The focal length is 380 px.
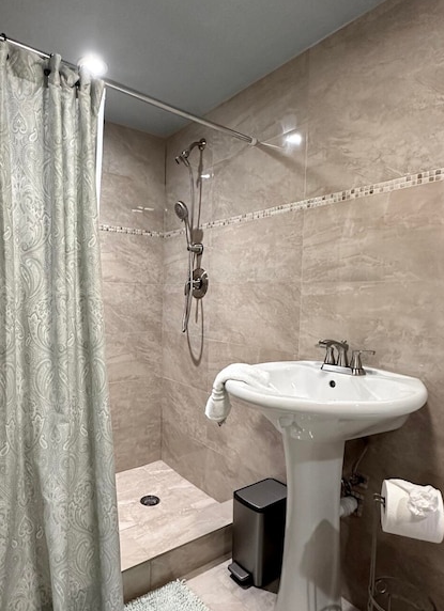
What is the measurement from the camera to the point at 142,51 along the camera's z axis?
1651 mm

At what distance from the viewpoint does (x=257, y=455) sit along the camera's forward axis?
1.86 metres

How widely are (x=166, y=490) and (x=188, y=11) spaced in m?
2.28

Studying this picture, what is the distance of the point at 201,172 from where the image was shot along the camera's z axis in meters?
2.21

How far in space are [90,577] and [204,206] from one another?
181cm

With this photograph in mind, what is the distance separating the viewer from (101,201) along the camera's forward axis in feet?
7.44

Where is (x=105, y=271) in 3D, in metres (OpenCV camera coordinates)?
(-0.72, -0.20, 2.30)

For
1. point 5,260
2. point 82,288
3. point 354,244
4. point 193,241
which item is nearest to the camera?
point 5,260

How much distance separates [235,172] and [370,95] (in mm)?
718

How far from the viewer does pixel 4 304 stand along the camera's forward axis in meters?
1.07

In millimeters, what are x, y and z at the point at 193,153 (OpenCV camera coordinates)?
(-179, -884, 2274)

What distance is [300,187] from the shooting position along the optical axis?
1.68m

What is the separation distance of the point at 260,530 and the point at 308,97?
1790 millimetres

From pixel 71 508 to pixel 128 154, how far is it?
6.48 feet

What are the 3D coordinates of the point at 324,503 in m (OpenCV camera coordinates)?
(0.33, 0.66, 1.25)

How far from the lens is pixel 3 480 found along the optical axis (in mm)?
1073

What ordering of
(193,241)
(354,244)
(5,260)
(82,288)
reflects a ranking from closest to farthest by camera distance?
(5,260), (82,288), (354,244), (193,241)

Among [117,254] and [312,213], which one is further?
[117,254]

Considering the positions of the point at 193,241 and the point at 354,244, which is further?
the point at 193,241

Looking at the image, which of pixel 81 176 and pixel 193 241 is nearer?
pixel 81 176

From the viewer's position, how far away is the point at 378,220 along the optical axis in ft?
4.65

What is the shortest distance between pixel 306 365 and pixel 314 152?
0.88 m

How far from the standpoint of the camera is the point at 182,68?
1.78m
